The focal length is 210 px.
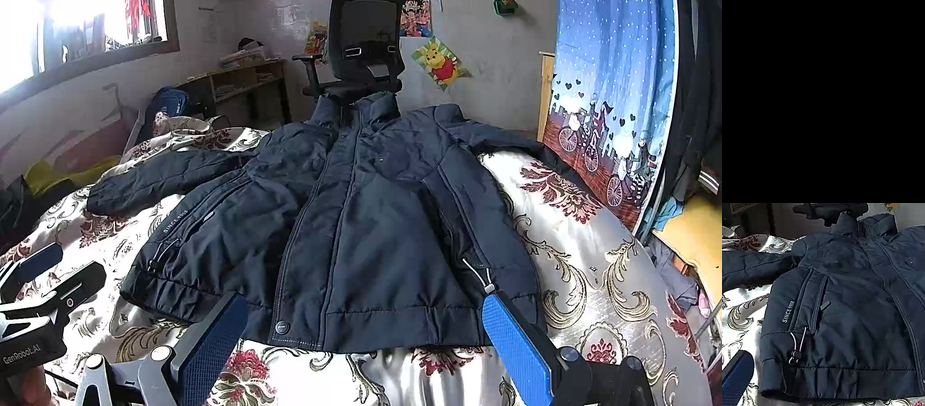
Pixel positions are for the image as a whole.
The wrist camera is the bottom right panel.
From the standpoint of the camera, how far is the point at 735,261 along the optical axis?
526mm

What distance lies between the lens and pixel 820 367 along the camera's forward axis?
0.25 m

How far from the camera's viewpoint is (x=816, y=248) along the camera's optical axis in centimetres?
61.8

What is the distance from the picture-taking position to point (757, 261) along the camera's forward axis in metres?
0.53

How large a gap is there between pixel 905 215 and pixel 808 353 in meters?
2.30

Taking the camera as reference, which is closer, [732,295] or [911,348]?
[911,348]

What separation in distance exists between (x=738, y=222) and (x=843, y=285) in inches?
82.31

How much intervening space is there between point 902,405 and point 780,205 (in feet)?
7.38

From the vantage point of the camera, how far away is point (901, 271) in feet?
1.54

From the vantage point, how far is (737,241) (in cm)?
70.3

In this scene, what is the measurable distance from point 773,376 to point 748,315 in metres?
0.21

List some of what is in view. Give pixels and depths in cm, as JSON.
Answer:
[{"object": "dark navy padded jacket", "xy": [861, 311], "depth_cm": 31.5}]

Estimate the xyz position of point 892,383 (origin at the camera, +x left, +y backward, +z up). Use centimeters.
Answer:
(-8.9, -25.0, -10.6)

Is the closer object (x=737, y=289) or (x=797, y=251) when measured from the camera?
(x=737, y=289)

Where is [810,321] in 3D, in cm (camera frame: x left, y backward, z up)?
(1.9, -30.4, -2.5)

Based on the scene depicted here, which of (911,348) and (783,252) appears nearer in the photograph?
(911,348)

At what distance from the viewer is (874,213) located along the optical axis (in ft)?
6.81

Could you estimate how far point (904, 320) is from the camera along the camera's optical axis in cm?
30.5
